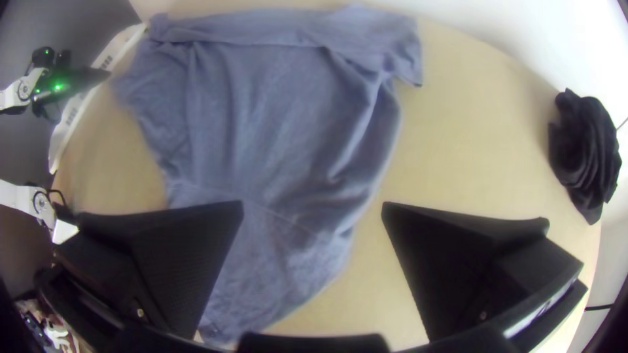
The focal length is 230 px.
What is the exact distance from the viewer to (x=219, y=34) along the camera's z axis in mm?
356

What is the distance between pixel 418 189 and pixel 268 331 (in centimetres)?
20.7

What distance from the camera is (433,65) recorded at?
0.901 feet

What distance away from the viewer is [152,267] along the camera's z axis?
43 mm

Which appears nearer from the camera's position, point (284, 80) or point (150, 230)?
point (150, 230)

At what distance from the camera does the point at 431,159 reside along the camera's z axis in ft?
0.719

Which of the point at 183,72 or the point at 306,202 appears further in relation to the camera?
the point at 183,72

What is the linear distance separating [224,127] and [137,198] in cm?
16.8

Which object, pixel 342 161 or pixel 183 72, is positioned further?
pixel 183 72

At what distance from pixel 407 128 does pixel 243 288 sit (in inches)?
9.58

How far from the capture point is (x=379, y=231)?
19.6 centimetres

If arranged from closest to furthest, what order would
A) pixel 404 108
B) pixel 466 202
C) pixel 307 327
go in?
pixel 307 327, pixel 466 202, pixel 404 108

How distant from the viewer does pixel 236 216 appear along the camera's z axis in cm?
9.8

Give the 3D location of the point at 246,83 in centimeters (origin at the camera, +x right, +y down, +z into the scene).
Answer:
(-9.5, -9.2, 29.3)

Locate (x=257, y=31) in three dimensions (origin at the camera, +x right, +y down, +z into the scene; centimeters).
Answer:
(-10.1, -20.9, 34.7)

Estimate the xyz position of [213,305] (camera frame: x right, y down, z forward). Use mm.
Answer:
(-103, 159, 171)

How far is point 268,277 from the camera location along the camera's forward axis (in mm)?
186

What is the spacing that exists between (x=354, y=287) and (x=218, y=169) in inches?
7.48

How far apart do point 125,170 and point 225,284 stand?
24.3cm

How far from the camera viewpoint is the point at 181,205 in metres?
0.225

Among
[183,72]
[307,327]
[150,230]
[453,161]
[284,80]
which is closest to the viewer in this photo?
[150,230]

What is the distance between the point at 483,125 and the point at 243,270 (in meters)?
0.325

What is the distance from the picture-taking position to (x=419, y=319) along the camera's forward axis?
15.1cm
